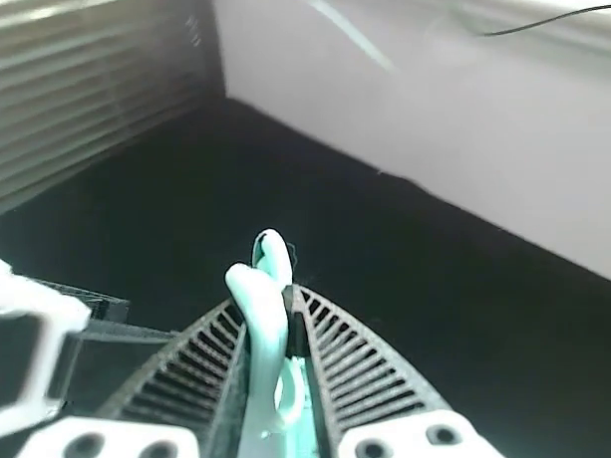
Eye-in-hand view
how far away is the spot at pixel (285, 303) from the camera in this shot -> 12.7 cm
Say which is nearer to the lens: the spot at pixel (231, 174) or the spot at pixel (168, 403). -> The spot at pixel (168, 403)
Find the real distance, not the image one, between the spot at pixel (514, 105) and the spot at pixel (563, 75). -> 5.9 cm
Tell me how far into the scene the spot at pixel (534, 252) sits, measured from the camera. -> 56.4 cm
